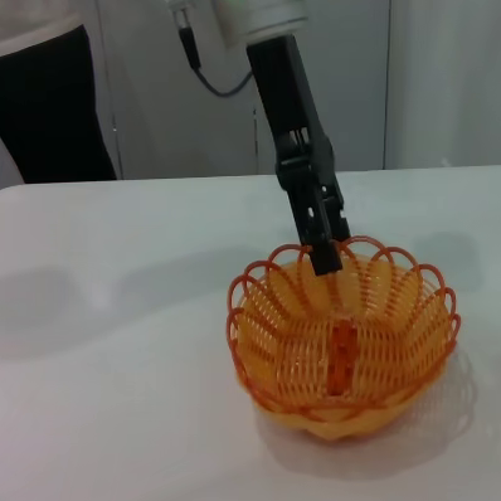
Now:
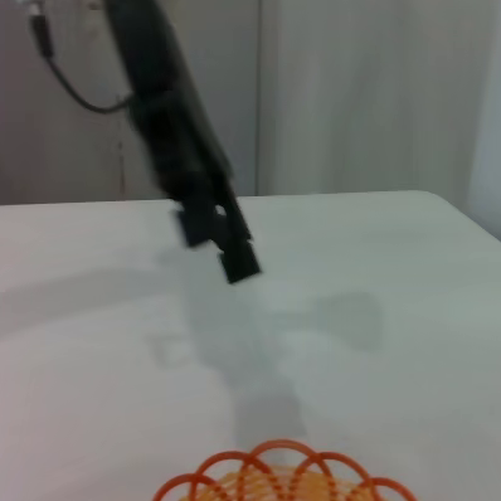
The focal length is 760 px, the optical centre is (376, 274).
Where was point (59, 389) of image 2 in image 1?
[197, 368]
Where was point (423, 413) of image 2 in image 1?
out of view
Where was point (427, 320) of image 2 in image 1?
out of view
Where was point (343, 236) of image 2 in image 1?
[478, 213]
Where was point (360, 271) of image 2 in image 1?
[497, 252]
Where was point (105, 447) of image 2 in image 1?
[240, 431]
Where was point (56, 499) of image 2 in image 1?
[192, 483]
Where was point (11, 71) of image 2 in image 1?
[154, 39]
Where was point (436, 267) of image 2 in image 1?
out of view
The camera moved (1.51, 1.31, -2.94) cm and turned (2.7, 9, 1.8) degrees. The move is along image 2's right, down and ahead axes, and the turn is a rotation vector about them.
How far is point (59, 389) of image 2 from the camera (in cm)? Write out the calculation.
Same point in image 1: (197, 368)
Lens distortion: small
Without the rotation = (197, 368) rotated by (-2.7, -9, -1.8) degrees = (67, 418)
Disparity in y = 418 - 389 = 29 px
Pixels from centre = 418 - 274 = 144 px
Depth = (focal length * move down - pixels from centre * move ahead) / disparity = (760 * 1.31 - 144 * (-2.94)) / 29 = (995.6 - (-423.36)) / 29 = 1418.96 / 29 = 48.9 cm
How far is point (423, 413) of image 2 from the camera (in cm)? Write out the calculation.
Same point in image 1: out of view, so can't triangulate
Depth: about 51.6 cm
